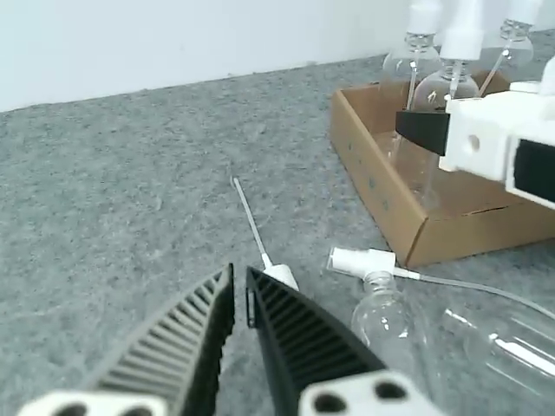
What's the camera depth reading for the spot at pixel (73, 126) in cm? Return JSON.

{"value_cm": 41.6}

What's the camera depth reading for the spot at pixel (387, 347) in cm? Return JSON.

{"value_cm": 22.2}

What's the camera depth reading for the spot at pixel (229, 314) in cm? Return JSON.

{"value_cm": 12.1}

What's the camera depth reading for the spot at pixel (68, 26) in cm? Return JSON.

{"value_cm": 43.5}

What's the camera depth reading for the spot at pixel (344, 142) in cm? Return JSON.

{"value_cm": 35.6}

